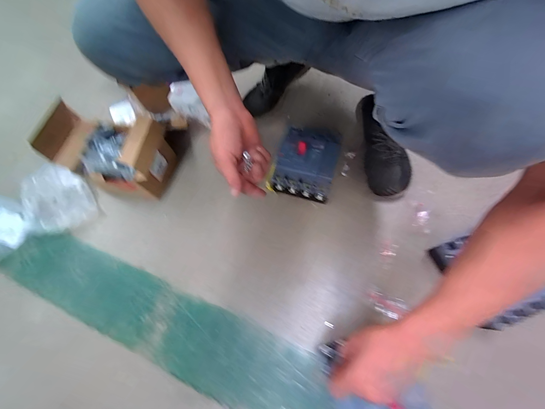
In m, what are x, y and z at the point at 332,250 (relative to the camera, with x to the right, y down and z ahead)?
(0.144, 0.110, 0.561)

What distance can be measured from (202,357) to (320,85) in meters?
0.797

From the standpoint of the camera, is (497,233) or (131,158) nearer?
(497,233)

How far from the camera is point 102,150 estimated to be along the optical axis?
1.817 ft

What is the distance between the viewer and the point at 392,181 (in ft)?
1.870

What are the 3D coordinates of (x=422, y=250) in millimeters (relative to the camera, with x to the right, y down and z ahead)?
(334, 104, 522)

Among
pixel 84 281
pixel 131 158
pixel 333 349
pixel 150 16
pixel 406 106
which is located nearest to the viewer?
pixel 406 106

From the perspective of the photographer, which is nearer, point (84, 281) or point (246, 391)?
point (246, 391)

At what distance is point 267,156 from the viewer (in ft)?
1.249

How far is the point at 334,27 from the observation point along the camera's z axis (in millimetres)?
395

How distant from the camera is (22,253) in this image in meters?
0.590

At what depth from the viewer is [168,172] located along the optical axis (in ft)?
2.150

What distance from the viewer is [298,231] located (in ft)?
1.935

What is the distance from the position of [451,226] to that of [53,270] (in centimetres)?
95.6

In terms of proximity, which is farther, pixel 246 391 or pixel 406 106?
pixel 246 391

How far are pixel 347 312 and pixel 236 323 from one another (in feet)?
0.799

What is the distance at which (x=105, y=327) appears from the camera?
0.512m

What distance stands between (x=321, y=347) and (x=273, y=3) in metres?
0.643

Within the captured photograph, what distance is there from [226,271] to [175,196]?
25.5cm

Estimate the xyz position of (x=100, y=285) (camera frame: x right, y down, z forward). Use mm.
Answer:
(-412, 194, 562)

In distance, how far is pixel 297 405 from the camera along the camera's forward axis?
44.8 cm

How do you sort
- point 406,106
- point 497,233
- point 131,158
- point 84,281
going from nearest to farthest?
point 406,106 → point 497,233 → point 131,158 → point 84,281

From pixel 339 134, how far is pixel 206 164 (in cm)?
39.2
